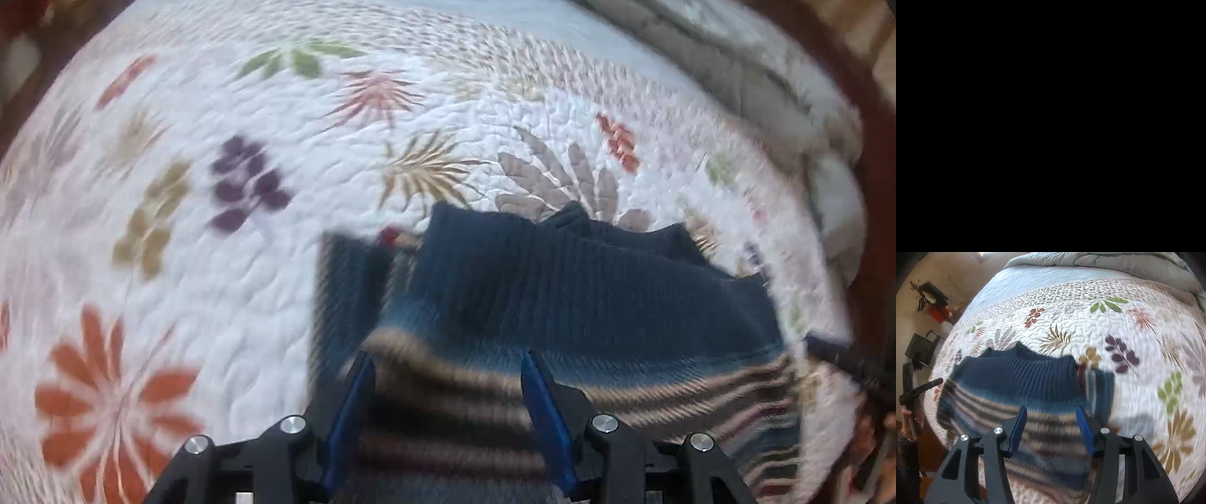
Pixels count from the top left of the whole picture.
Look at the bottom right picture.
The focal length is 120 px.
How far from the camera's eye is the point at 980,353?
1.108 ft

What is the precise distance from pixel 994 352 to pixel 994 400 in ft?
0.479

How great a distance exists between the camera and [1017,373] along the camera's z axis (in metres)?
0.225

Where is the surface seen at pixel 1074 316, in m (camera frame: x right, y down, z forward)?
(0.056, -0.157, 0.262)

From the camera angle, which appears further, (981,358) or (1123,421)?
(981,358)

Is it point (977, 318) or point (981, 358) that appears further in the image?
point (977, 318)

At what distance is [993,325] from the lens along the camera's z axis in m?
0.387

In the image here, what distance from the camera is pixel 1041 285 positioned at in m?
0.414

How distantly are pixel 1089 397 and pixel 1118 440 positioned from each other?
116 mm

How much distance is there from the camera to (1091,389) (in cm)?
18.3

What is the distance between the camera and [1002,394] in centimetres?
22.4

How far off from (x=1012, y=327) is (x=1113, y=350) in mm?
293

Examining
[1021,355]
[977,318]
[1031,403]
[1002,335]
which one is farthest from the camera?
[977,318]

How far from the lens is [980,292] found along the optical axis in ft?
2.481

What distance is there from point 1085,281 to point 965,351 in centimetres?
55.6

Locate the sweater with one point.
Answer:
(1021, 378)

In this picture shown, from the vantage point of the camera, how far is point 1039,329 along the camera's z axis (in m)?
0.279

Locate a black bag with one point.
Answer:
(921,347)

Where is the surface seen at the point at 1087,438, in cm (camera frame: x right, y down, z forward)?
(2.7, 4.5, 8.1)
